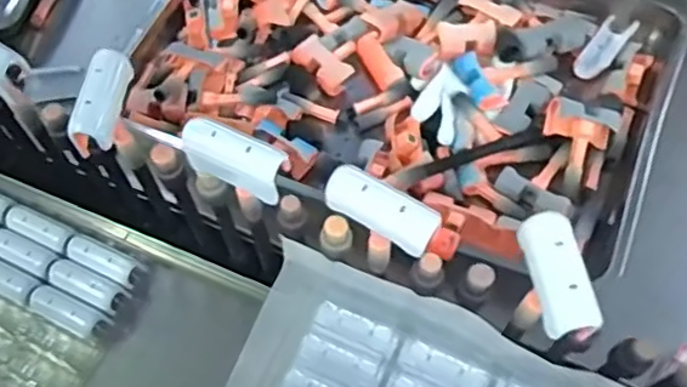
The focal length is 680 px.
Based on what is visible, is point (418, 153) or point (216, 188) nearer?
point (216, 188)

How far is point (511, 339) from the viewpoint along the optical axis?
0.549 metres

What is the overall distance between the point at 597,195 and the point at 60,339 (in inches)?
22.44

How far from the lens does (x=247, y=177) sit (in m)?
0.475

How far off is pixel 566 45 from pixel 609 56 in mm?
61

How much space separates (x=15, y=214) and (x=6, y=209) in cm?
1.9

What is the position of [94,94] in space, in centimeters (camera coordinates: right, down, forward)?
(-18.0, -7.2, 48.4)

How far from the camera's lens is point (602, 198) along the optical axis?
74.3 cm

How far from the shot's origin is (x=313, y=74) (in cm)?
81.6

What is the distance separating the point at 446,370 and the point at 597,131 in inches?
13.10

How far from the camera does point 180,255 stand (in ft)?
2.284

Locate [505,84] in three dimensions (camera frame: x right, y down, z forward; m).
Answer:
(0.181, -0.122, 0.794)

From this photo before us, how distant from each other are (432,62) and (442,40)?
0.089 ft

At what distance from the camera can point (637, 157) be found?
0.730 meters

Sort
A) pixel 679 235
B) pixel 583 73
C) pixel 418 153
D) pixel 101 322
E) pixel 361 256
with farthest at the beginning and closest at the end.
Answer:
pixel 679 235, pixel 583 73, pixel 418 153, pixel 101 322, pixel 361 256

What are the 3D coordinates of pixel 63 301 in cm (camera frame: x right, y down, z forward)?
(-27.4, 10.5, 64.0)

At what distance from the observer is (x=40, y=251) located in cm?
65.0

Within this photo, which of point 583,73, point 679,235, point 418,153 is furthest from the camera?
point 679,235

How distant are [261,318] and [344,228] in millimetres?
126

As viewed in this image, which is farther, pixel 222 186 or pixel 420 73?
pixel 420 73

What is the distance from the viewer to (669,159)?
43.67 inches

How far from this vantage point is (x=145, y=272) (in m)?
0.699
